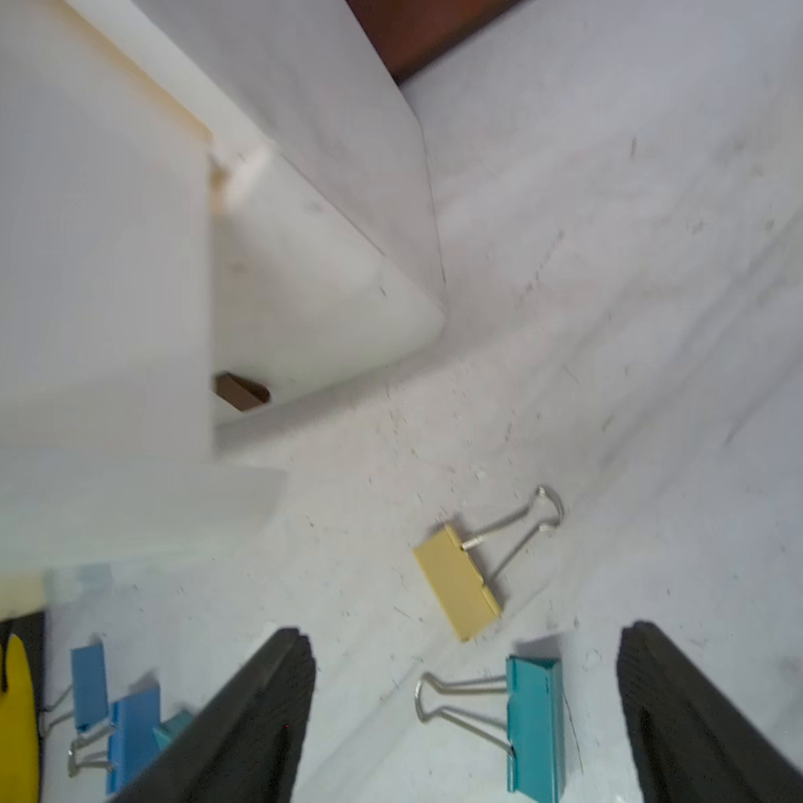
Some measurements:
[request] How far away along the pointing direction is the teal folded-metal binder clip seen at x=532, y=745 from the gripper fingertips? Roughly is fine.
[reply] Approx. 5 cm
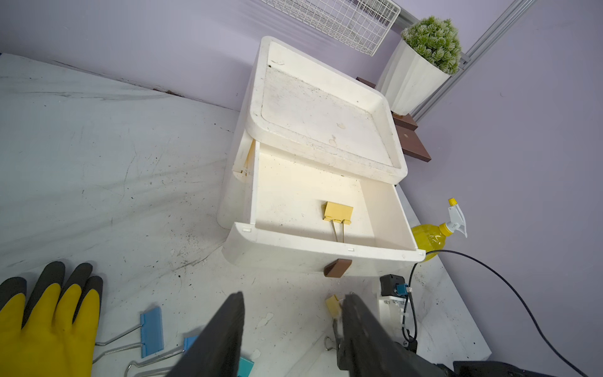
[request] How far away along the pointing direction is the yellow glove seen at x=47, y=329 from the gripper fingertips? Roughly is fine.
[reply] Approx. 9 cm
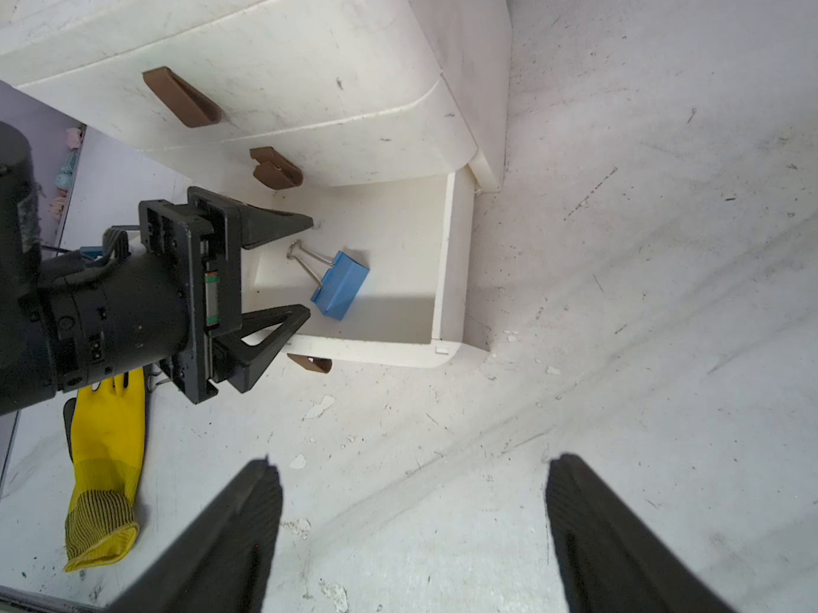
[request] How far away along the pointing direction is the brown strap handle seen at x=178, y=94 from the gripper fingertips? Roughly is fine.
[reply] Approx. 15 cm
